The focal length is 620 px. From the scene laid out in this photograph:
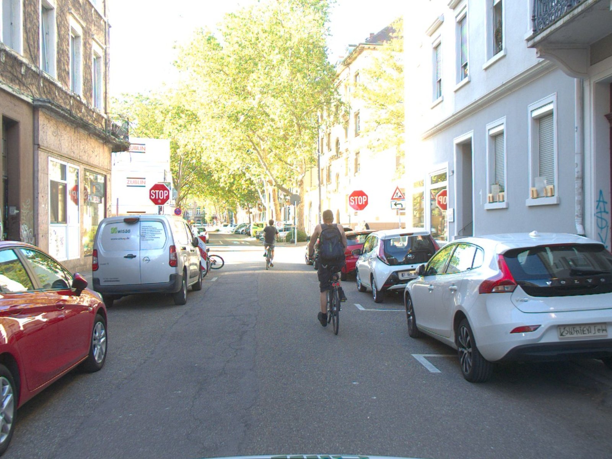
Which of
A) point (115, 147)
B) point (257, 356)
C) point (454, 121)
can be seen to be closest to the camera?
point (257, 356)

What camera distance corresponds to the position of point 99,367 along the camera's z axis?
22.1ft

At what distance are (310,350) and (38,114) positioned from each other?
1165cm

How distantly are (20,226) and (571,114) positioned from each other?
1271 cm

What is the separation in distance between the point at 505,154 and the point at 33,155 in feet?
39.3

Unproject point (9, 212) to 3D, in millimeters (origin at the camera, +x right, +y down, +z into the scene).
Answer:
(-7300, -399, 14984)

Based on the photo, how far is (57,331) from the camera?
210 inches

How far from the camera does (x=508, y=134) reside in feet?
49.3

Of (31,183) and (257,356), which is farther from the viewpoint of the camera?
(31,183)

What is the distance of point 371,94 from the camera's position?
94.4 feet

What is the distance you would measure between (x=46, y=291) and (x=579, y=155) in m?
9.69

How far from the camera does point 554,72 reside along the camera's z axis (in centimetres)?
1265

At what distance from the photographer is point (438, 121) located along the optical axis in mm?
21022

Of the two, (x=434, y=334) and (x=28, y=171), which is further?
(x=28, y=171)

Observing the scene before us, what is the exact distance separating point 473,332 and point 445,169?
14.6m

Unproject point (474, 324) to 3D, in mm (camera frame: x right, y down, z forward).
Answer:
(1684, 909, 6229)

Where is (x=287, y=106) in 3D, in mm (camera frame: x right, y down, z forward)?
(-1388, -8554, 45177)

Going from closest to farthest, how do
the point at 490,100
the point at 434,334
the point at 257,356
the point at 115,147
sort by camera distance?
the point at 257,356
the point at 434,334
the point at 490,100
the point at 115,147

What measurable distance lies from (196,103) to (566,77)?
40064 mm

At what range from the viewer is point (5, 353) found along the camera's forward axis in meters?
4.32

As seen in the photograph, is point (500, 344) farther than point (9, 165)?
No

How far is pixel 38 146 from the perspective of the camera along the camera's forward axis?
52.5ft

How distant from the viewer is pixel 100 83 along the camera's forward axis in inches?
886
